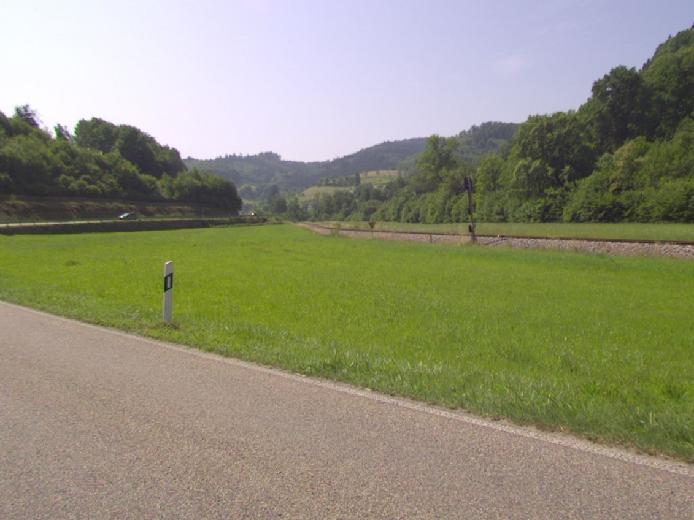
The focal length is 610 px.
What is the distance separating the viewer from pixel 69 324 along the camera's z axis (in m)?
10.8

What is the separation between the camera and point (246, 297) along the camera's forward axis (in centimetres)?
1775

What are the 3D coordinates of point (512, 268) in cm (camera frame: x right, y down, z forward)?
(636, 31, 2305)

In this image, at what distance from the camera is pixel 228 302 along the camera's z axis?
650 inches

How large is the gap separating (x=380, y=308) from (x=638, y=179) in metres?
73.0

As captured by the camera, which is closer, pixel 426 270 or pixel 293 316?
pixel 293 316

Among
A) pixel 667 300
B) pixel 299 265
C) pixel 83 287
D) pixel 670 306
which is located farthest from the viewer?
pixel 299 265

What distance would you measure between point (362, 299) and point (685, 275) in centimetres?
1002

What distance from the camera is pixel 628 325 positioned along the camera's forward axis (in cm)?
1050

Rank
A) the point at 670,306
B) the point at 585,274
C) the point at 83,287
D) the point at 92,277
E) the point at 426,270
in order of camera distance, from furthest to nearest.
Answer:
the point at 92,277 > the point at 426,270 > the point at 83,287 > the point at 585,274 > the point at 670,306

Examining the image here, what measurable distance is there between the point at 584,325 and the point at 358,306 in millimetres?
5560

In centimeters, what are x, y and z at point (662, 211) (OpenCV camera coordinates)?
(3558, -525, 6574)

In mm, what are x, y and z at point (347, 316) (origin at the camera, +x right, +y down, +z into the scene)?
(29, 1157, 13079)

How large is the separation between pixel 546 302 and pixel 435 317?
291cm

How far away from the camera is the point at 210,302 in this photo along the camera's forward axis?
16.6 m

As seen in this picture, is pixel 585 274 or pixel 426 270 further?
pixel 426 270

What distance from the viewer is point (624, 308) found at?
41.2ft

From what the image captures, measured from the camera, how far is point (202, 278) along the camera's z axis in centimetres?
2432

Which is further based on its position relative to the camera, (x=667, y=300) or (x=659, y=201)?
(x=659, y=201)

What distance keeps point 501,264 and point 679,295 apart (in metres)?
11.6

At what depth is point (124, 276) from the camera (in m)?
26.8

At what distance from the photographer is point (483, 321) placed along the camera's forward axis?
37.0 feet

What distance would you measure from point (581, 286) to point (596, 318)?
17.8ft
